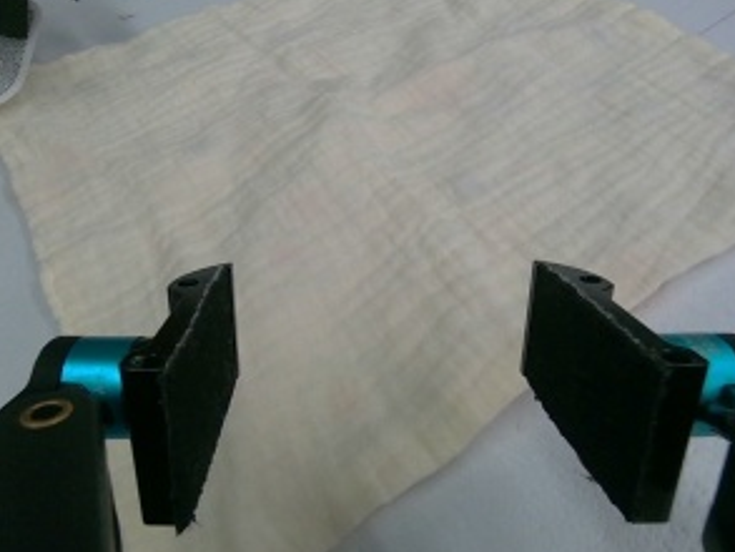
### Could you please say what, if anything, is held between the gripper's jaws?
Nothing at all.

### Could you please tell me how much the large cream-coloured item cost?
Can't tell from the photo.

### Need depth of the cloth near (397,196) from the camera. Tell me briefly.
Estimated at 20.4 cm.

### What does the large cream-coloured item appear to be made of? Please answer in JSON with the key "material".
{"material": "fabric"}

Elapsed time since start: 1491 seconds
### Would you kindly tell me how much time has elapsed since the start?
The elapsed time is 1491 seconds.

